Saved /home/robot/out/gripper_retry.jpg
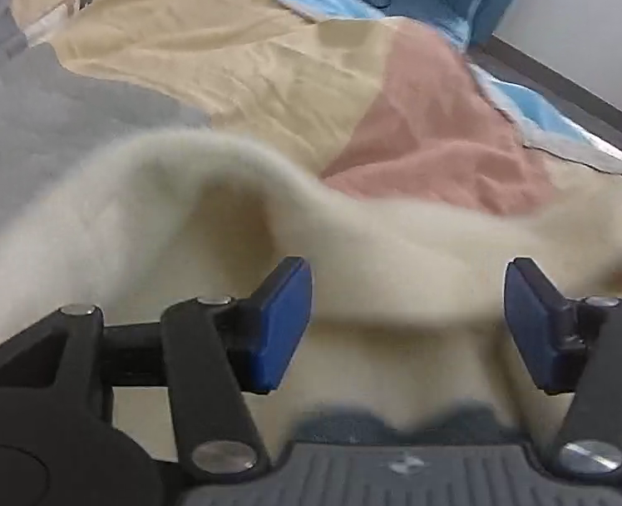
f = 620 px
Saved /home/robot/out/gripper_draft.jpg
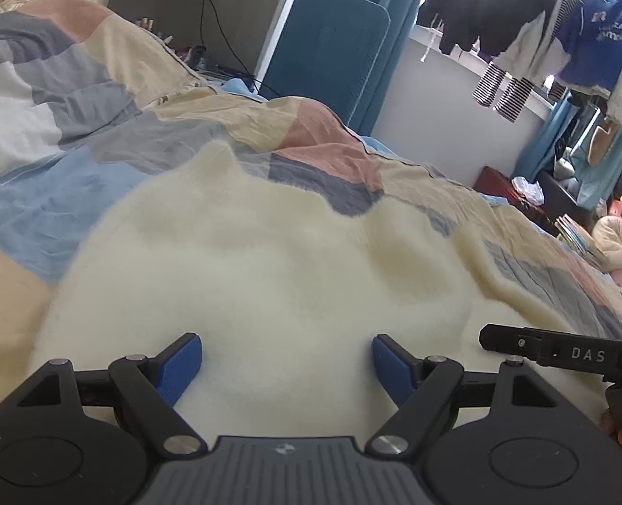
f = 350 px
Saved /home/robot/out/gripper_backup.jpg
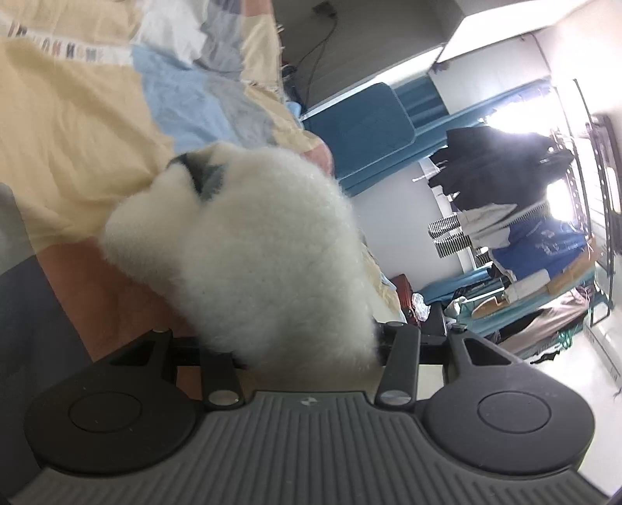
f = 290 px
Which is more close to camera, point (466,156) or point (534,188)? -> That's point (534,188).
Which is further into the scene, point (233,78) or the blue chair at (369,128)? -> The blue chair at (369,128).
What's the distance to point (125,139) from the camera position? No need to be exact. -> Close to 23 cm.
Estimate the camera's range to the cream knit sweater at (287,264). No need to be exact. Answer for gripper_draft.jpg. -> Looks like 22 cm.
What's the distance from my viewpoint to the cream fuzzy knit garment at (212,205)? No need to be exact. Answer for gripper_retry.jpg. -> The camera is 22 cm from the cream fuzzy knit garment at (212,205).
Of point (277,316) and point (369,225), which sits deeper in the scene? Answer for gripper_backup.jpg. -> Point (369,225), by depth.
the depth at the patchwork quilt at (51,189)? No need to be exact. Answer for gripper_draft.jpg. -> Somewhere near 26 cm.
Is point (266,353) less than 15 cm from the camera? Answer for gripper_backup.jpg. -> Yes.
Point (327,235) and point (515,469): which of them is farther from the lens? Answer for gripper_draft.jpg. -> Point (327,235) is farther.
